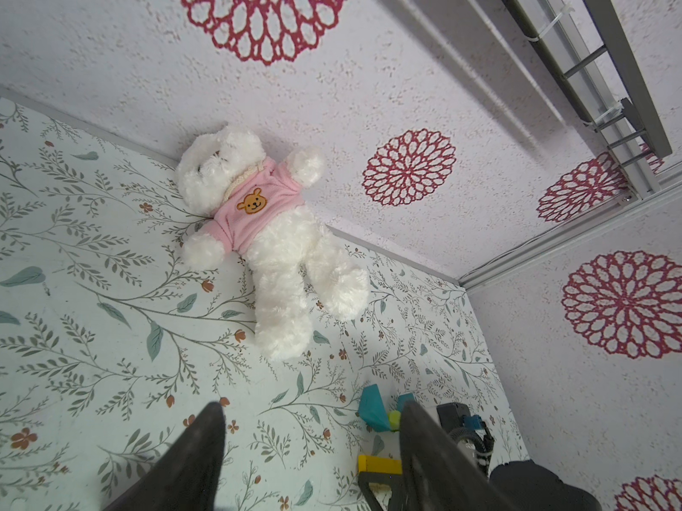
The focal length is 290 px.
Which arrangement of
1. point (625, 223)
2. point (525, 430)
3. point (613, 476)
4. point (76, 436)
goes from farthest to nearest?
1. point (525, 430)
2. point (625, 223)
3. point (613, 476)
4. point (76, 436)

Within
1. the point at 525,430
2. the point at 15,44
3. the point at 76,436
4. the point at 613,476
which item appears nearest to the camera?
the point at 76,436

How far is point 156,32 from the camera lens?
0.313 m

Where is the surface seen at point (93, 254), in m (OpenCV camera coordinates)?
(-0.271, -0.001, 0.290)

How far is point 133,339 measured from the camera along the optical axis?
28.0cm

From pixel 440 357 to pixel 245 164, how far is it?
19.81 inches

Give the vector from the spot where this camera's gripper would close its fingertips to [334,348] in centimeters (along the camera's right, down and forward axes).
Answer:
(-0.4, 8.4, 34.4)

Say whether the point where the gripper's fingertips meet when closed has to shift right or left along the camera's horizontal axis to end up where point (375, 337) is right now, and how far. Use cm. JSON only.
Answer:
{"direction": "right", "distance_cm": 6.5}

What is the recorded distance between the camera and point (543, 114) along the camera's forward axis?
0.482 metres

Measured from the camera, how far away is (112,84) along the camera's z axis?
34.4 cm

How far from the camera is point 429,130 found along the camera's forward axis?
1.560 ft

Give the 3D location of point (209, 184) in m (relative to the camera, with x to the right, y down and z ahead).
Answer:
(-0.169, -0.085, 0.349)

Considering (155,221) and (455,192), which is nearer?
(155,221)

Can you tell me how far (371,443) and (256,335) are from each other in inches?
8.86

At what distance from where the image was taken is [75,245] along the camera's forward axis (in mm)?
283

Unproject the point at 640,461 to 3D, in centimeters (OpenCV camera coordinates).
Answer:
(54.3, 35.2, 57.6)

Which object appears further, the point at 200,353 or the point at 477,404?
the point at 477,404

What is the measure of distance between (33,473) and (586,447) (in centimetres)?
87.1

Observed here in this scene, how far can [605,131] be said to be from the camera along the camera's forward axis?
18.33 inches

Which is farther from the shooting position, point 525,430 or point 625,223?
point 525,430

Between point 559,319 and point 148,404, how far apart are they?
81.8 cm

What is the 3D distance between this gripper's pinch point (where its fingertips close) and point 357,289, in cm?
26.6

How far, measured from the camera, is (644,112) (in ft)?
1.118

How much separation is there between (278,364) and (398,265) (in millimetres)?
382

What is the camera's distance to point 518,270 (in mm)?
776

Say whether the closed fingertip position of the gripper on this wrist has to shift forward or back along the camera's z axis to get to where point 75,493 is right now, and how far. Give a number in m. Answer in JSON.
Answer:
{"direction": "forward", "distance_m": 0.114}

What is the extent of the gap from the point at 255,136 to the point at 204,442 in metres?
0.390
